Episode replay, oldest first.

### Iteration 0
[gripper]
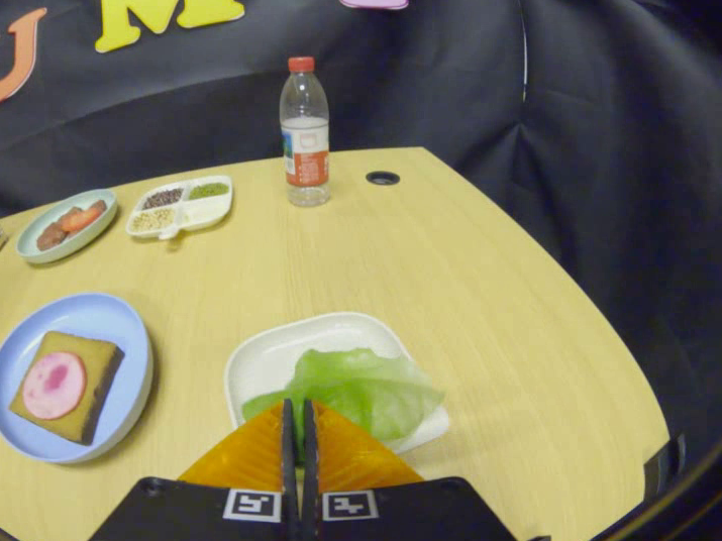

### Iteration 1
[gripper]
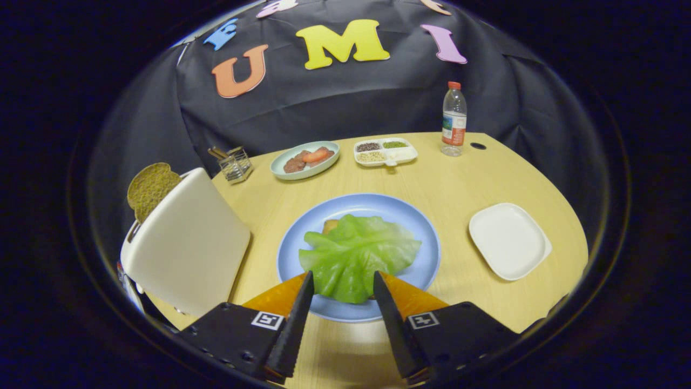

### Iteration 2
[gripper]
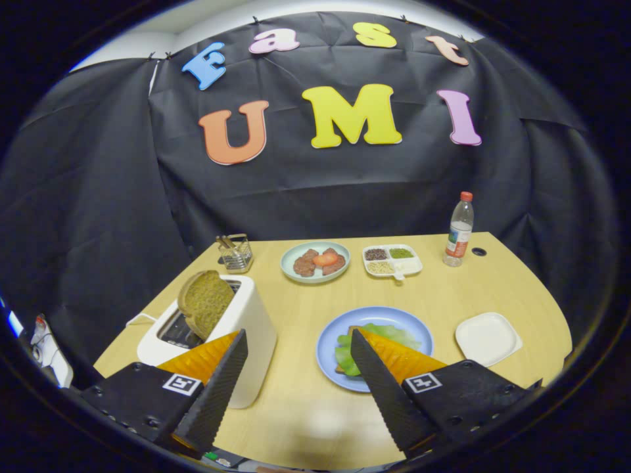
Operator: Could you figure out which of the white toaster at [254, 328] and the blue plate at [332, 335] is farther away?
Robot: The blue plate.
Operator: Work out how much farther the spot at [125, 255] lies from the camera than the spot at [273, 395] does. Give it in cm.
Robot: 36.1 centimeters.
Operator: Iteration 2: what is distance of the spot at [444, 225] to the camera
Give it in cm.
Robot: 82.6 centimeters.
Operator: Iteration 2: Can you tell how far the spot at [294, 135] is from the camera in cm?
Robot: 74.8 centimeters.
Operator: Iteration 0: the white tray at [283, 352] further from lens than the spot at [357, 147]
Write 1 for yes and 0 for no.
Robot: 0
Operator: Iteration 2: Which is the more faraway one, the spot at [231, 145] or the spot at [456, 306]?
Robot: The spot at [231, 145].
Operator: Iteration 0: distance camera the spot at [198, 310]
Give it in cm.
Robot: 29.2 centimeters.
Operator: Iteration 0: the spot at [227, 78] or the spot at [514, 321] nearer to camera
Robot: The spot at [514, 321].
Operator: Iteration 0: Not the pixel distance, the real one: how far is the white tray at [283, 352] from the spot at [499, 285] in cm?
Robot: 24.2 centimeters.
